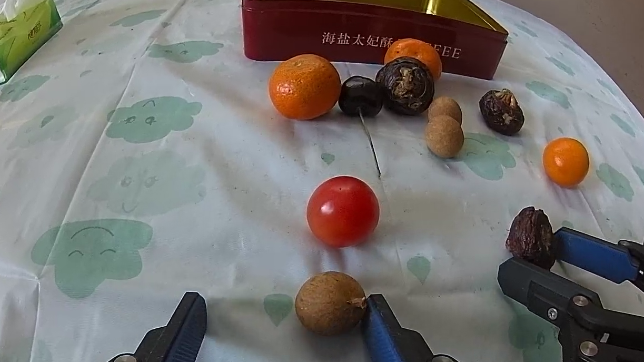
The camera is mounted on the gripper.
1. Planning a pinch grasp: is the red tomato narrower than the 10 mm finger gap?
No
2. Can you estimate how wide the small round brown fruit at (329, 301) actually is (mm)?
~25 mm
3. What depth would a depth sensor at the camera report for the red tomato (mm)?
~124 mm
